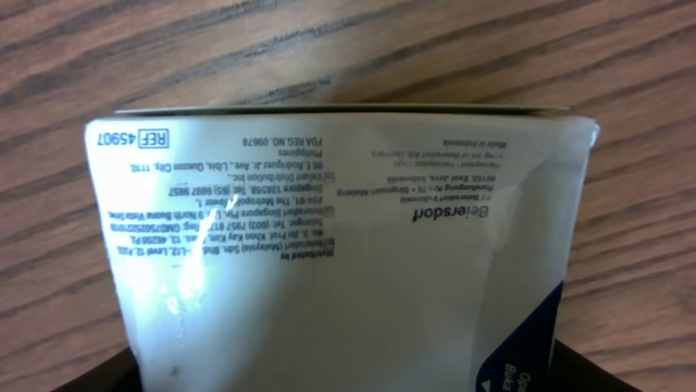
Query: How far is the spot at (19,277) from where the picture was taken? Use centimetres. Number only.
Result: 9.9
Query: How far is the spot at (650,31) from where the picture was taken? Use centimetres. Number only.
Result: 8.9
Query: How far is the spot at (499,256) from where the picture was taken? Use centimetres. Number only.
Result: 6.1
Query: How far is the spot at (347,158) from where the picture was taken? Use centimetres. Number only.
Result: 5.4
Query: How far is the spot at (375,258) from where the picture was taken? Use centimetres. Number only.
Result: 5.8
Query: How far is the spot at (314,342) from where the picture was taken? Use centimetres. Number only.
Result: 6.0
